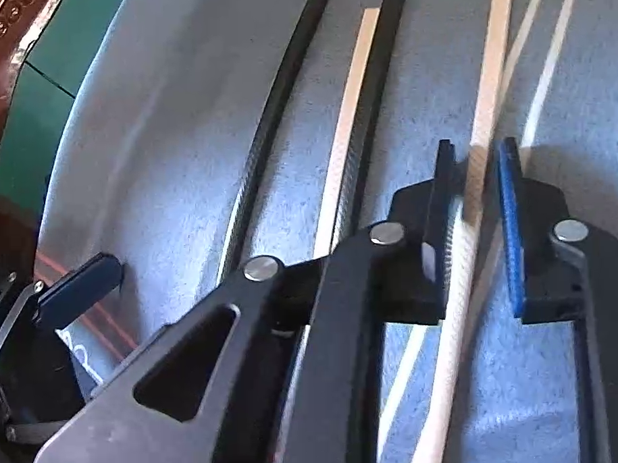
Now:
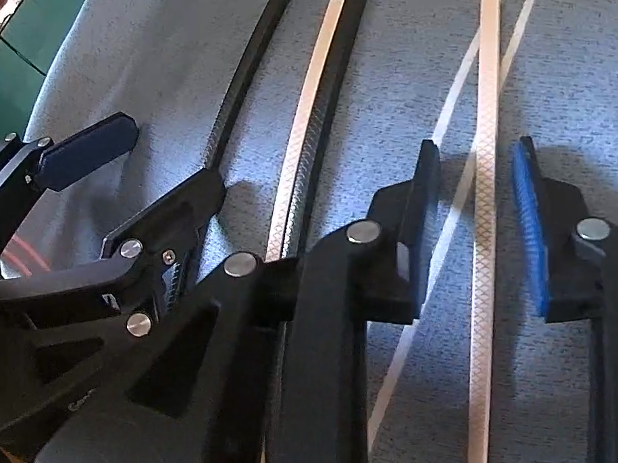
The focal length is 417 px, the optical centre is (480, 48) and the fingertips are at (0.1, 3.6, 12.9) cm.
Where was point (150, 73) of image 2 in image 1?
[182, 91]
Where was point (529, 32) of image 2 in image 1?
[570, 34]
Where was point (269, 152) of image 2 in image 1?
[311, 169]
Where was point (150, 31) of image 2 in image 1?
[179, 48]
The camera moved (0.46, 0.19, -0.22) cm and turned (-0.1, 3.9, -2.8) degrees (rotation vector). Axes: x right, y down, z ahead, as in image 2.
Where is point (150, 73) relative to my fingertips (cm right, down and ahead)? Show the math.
Match in image 1: (182, 91)
Lens distortion: too large to triangulate
Depth by eye ≈ 15.5 cm
Right of the camera ≈ -16.0 cm
Down from the camera ≈ 1.2 cm
Offset = (right, down, depth) - fingertips = (-16.0, 1.2, 15.5) - (0.1, 3.6, 12.9) = (-16.1, -2.4, 2.6) cm
If I closed now, would that point be between the fingertips? no
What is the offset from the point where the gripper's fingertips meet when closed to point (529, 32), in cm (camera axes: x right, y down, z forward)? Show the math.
Match in image 1: (570, 34)
Lens distortion: too large to triangulate
Depth by eye ≈ 15.1 cm
Right of the camera = (x - centre x) × depth / focal length = (529 - 480) × 15.1 / 417 = 1.8 cm
Down from the camera = (y - centre y) × depth / focal length = (32 - 48) × 15.1 / 417 = -0.6 cm
Offset = (right, down, depth) - fingertips = (1.8, -0.6, 15.1) - (0.1, 3.6, 12.9) = (1.7, -4.2, 2.2) cm
If I closed now, would that point be between the fingertips? no
